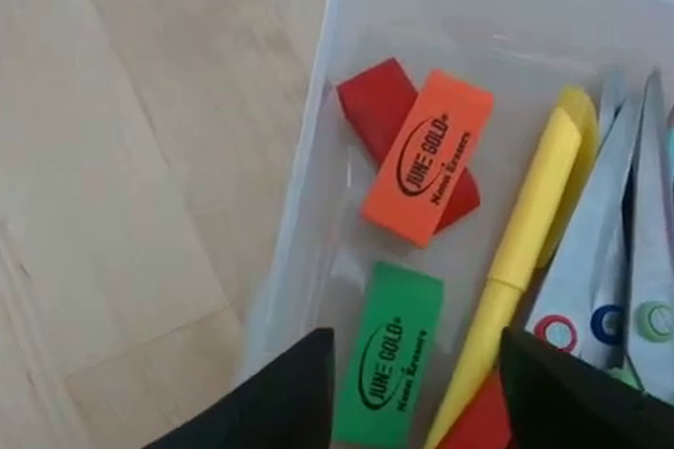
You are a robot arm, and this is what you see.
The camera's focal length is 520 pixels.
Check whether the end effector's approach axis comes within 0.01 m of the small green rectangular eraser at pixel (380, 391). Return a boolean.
false
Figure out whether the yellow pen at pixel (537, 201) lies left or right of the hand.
right
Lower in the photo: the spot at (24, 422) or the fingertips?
the spot at (24, 422)
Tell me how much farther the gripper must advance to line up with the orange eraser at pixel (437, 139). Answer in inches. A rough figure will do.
2
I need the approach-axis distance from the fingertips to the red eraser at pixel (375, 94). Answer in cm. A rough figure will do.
6
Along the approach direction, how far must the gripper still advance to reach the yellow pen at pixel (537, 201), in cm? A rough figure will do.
5
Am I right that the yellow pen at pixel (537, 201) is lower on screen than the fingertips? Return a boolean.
false
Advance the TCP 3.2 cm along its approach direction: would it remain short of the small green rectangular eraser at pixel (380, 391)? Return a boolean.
false
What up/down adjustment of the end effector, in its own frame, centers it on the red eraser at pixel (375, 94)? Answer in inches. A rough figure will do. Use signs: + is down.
-2
